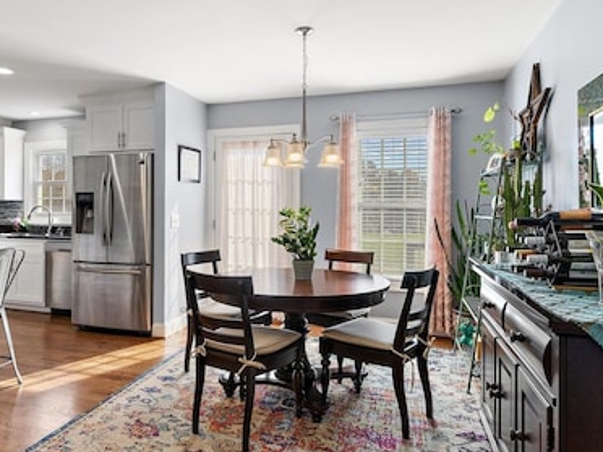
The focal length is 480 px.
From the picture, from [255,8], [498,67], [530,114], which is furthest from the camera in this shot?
[498,67]

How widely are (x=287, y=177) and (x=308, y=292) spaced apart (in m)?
2.73

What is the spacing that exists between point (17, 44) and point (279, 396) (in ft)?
10.5

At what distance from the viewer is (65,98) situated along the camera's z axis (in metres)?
5.08

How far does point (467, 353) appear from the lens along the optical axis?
4.37 m

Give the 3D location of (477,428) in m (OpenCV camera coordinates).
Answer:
(0.99, 1.16, 2.92)

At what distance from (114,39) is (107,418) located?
2600 mm

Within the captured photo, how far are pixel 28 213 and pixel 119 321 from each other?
2.73 metres

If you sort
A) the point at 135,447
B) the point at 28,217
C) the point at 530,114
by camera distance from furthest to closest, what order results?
the point at 28,217
the point at 530,114
the point at 135,447

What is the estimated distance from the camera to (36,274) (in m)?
5.51

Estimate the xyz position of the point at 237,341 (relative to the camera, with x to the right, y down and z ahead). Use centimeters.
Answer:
(-35, 61, 255)

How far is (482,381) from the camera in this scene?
9.47ft

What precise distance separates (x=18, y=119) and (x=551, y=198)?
6.28m

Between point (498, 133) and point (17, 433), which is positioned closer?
point (17, 433)

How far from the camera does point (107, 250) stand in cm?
475

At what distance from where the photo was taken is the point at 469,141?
4.90m

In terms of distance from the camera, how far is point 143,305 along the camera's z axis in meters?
4.67

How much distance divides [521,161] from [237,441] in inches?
101

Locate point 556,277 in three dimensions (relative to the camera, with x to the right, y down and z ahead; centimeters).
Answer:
(95, 19, 195)

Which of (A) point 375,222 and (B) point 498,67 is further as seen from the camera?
(A) point 375,222

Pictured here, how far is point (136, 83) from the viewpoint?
458 centimetres

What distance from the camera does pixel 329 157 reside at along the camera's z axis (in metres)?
3.43

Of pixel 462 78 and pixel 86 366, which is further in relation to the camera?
pixel 462 78
